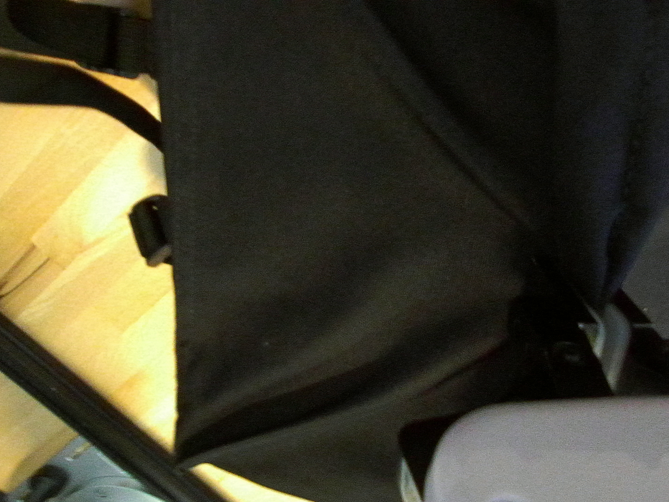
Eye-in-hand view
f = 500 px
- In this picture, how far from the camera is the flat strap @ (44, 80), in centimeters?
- ~29.3 centimeters
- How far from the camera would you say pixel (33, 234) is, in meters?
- ~0.341 meters
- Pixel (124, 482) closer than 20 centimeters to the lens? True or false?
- False
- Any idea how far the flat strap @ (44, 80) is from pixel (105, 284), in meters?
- ~0.131 meters
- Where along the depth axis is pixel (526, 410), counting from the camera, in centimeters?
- ~7.8 centimeters
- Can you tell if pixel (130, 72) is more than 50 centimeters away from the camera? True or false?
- False
